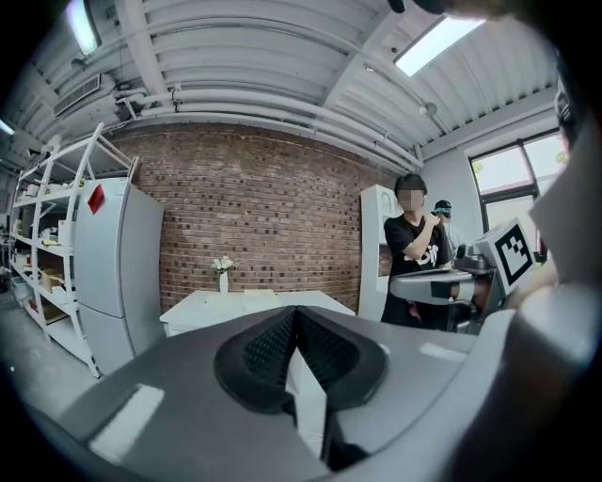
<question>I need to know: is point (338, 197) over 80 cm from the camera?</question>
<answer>yes</answer>
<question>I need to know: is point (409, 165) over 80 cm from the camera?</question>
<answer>yes</answer>
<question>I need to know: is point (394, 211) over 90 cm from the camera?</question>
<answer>yes</answer>
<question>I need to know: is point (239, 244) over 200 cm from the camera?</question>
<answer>no</answer>
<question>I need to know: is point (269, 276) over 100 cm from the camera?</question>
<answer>yes</answer>
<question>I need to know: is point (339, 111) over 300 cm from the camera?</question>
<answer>no</answer>
